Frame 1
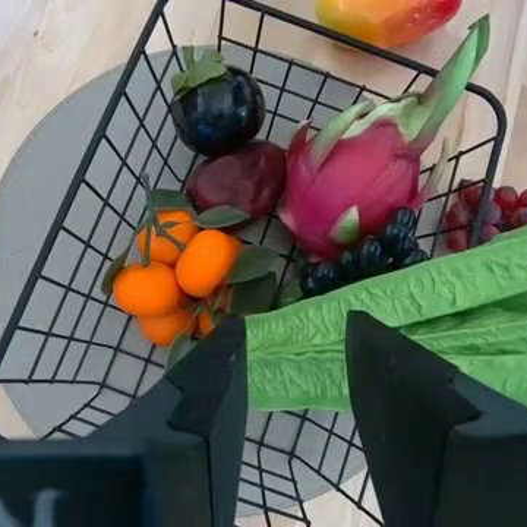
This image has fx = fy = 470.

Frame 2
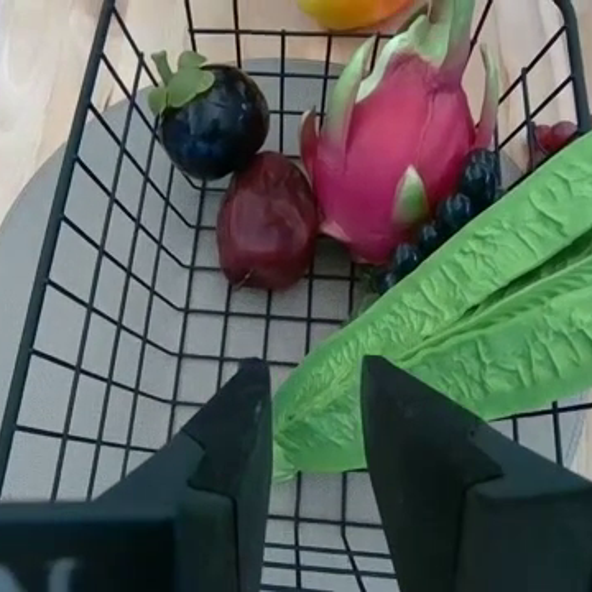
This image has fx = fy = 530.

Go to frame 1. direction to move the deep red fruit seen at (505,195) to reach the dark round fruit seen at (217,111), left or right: left
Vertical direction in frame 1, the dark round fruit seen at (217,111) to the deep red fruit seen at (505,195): down.
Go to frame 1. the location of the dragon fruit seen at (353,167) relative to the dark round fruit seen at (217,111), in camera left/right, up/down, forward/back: 8.5 cm right, 4.0 cm down and 1.7 cm back
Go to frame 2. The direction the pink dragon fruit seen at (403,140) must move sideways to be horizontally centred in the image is left.
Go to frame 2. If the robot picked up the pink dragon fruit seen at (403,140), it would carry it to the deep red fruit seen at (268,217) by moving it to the left in the frame.
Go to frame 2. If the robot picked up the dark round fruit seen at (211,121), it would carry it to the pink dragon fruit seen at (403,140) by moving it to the right in the frame.
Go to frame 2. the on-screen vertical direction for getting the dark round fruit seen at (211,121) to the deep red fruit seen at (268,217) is down
